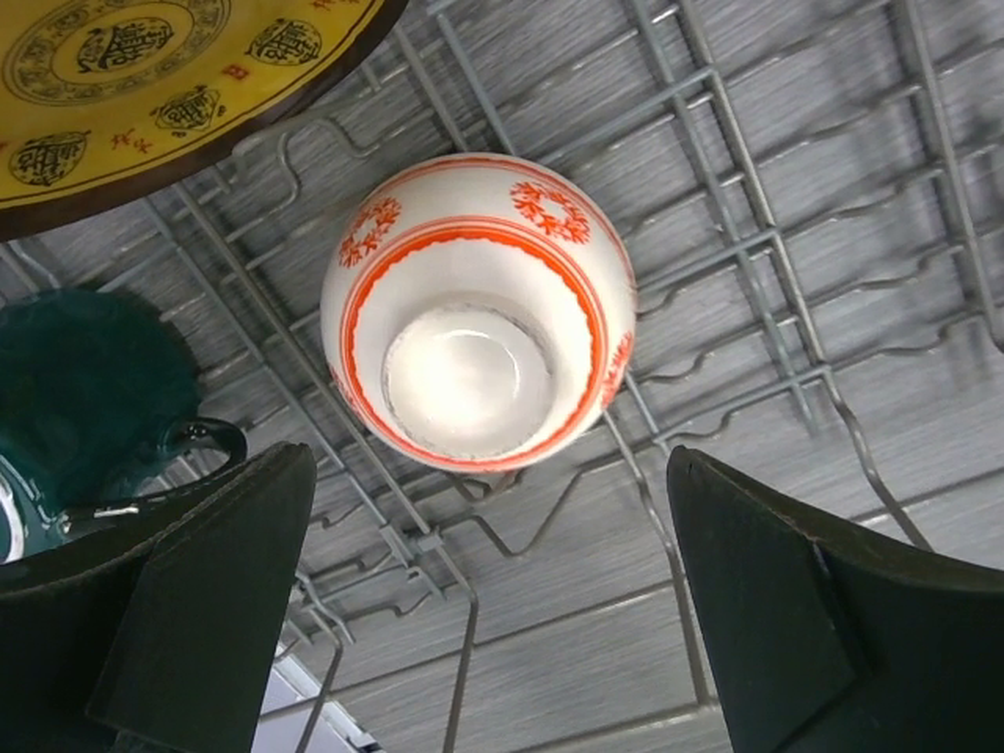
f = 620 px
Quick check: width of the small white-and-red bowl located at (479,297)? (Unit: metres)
0.099 metres wide.

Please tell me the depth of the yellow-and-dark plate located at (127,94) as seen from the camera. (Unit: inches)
6.7 inches or so.

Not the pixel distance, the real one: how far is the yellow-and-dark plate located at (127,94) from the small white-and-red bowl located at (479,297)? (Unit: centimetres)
11.5 centimetres

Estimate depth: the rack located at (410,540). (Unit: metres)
That's 0.292 metres.

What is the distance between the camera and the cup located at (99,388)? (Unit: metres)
I'd estimate 0.217 metres.

